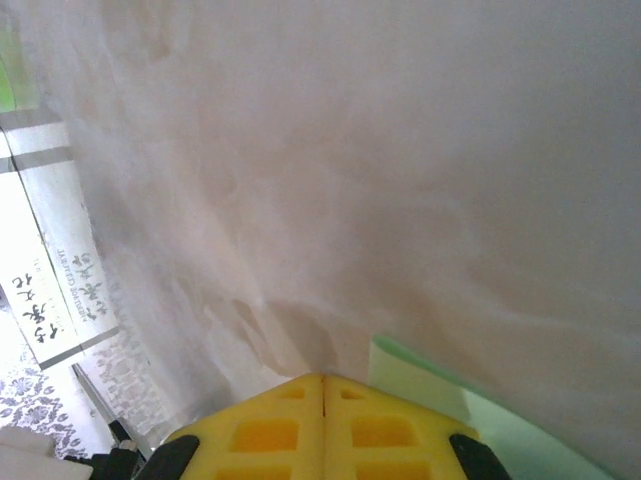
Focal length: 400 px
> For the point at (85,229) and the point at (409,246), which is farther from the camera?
The point at (85,229).
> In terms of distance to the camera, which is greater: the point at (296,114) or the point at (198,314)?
The point at (198,314).
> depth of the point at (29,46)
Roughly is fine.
16 centimeters.
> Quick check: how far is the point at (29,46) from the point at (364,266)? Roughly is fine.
18 centimeters.
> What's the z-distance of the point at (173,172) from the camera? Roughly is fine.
11 centimeters.
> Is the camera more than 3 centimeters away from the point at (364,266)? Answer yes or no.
Yes.
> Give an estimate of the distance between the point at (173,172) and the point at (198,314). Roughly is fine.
5 centimeters.
